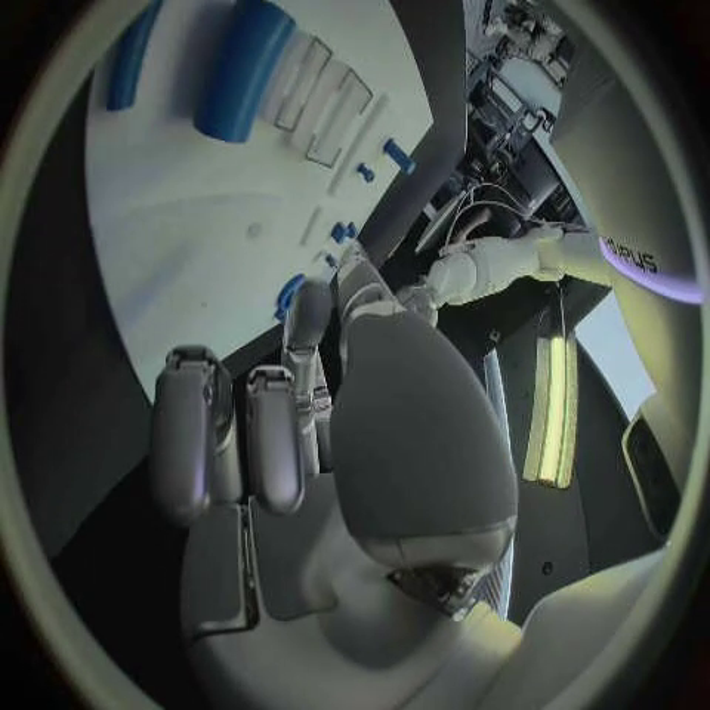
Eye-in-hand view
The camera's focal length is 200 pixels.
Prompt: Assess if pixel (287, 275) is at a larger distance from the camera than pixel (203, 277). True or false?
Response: True.

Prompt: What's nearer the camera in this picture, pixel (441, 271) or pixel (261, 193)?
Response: Looks like pixel (261, 193).

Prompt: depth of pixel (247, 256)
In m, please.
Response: Around 0.183 m.

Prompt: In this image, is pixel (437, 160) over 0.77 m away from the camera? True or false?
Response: False.

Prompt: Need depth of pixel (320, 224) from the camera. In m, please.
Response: Estimated at 0.244 m.

